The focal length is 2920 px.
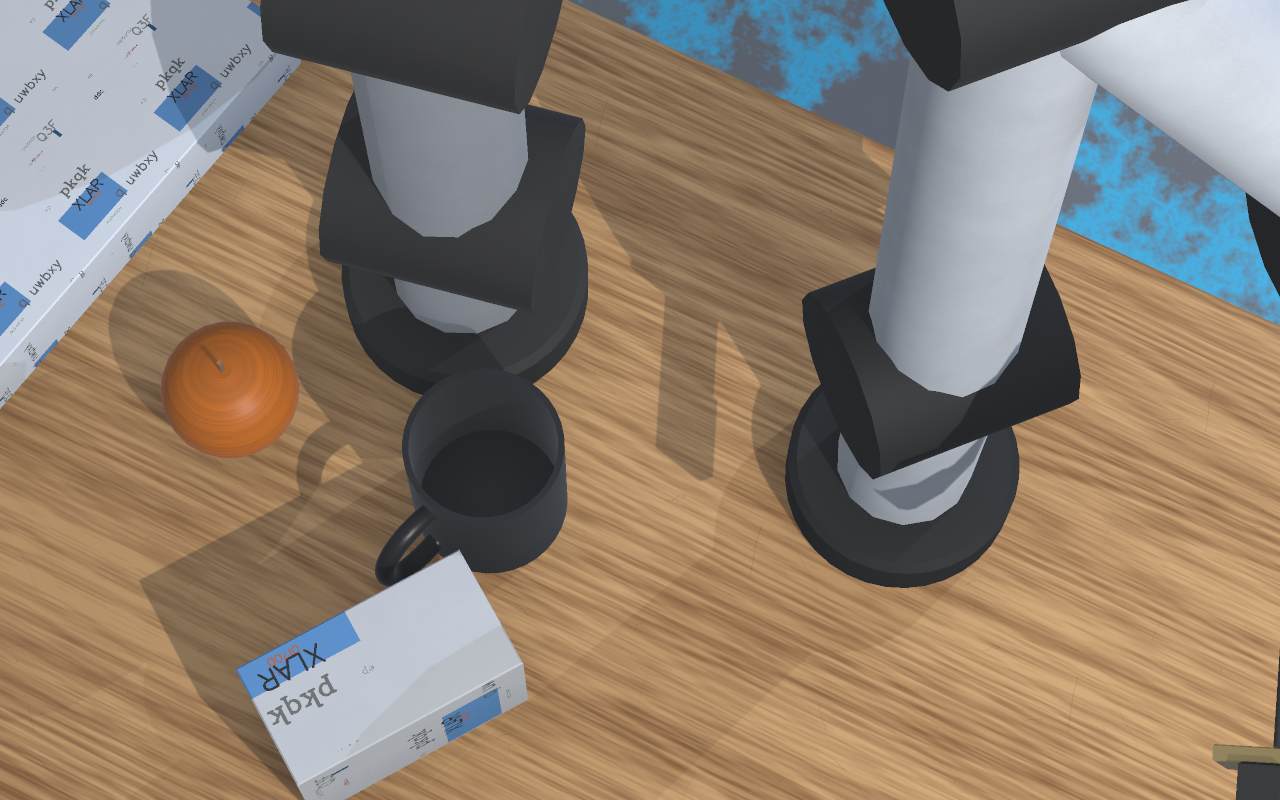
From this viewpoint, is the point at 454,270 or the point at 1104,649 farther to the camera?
the point at 1104,649

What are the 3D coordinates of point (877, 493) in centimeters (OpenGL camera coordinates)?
(11.3, -4.4, -138.3)

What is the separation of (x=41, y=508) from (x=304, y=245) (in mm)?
189

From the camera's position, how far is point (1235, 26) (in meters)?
0.948

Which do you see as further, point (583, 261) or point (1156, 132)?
point (1156, 132)

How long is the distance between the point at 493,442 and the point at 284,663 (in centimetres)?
17.6

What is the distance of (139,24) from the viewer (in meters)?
1.493

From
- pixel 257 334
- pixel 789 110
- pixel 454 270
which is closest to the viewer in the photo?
pixel 454 270

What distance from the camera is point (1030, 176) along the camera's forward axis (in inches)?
40.83

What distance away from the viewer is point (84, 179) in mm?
1465

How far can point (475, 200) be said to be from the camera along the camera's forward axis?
50.77 inches

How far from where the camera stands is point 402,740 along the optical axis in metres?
1.360

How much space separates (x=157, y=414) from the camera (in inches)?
57.82

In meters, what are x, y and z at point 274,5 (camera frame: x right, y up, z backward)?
(-0.140, 0.151, -1.115)

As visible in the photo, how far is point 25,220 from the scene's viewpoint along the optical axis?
1458 millimetres

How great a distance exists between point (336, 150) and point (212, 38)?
201 millimetres

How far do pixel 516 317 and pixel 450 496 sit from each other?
0.095 m
